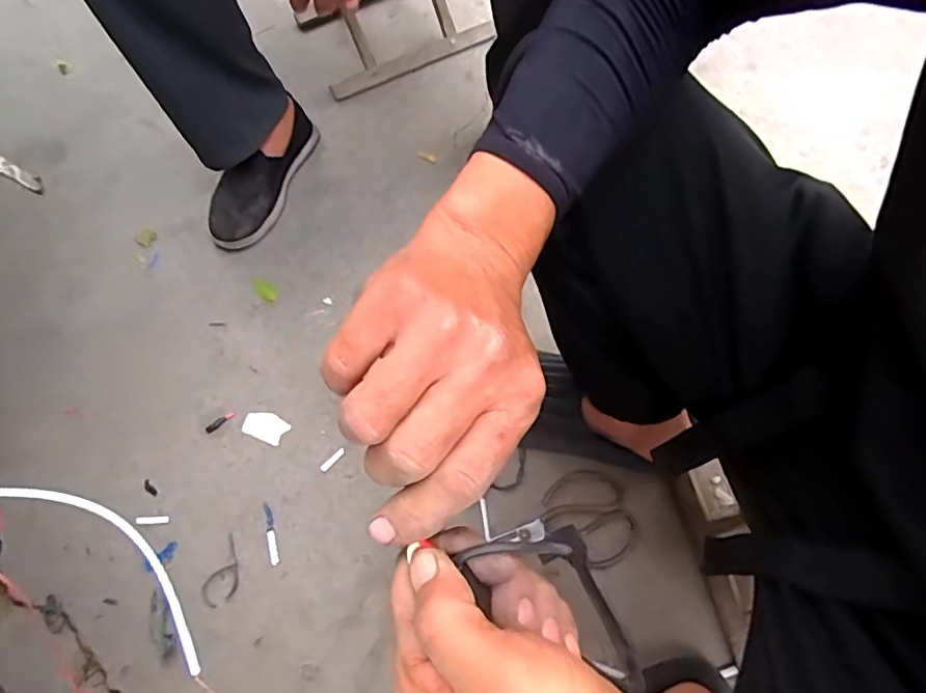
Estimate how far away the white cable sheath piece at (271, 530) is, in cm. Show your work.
Endpoints: (266, 502), (275, 566)
True span ~ 7.7 cm
Span in the image = sqrt((275 - 266)**2 + (566 - 502)**2) = 65 px
Focal length ~ 580 px
Depth = focal length * true span / span in the image = 580 * 7.7 / 65 = 68.7 cm
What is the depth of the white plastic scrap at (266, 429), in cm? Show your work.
Endpoints: (247, 414), (287, 432)
True span ~ 5.7 cm
Span in the image = sqrt((287 - 247)**2 + (432 - 414)**2) = 44 px
Depth = focal length * true span / span in the image = 580 * 5.7 / 44 = 75.1 cm
